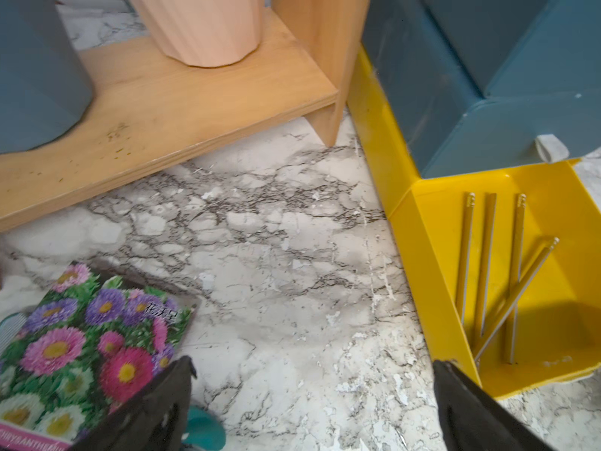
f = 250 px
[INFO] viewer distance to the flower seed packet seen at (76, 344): 199 mm.
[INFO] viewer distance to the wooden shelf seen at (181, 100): 234 mm.
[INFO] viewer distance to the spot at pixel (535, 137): 194 mm.
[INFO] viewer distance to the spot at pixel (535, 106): 163 mm.
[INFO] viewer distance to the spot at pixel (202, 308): 233 mm.
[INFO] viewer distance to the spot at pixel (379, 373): 220 mm.
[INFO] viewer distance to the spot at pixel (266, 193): 289 mm.
